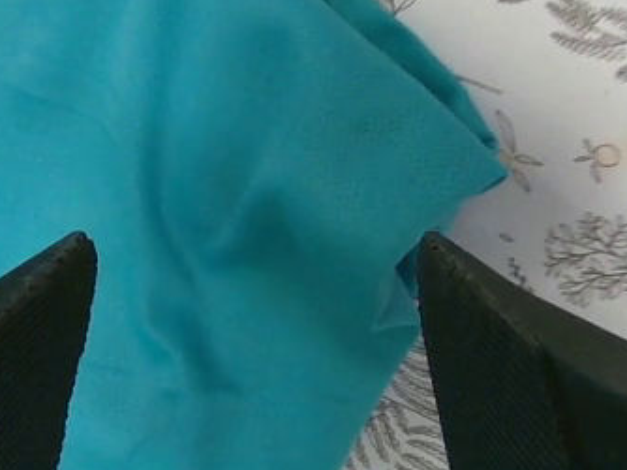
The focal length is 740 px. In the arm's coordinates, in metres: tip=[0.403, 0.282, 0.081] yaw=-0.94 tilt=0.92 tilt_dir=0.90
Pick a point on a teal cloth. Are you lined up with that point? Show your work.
Teal cloth: at (68, 47)
Going straight down, the gripper lands at: (309, 231)
Offset right in the picture: about -0.072 m
Offset up in the picture: about 0.050 m
Picture right, in the arm's axes = (cos(yaw), sin(yaw)) = (cos(-0.94), sin(-0.94)) = (0.590, -0.808)
Picture up, in the arm's axes = (-sin(yaw), cos(yaw)) = (0.808, 0.590)
Move = offset right * picture right + offset up * picture up = -0.072 * (0.590, -0.808) + 0.050 * (0.808, 0.590) = (-0.002, 0.088) m
Target = tip + move = (0.403, 0.282) + (-0.002, 0.088) = (0.401, 0.370) m
Distance to move = sqrt((-0.002)^2 + 0.088^2) = 0.088 m
Lined up (within 0.02 m)? 0.088 >= 0.02, so no
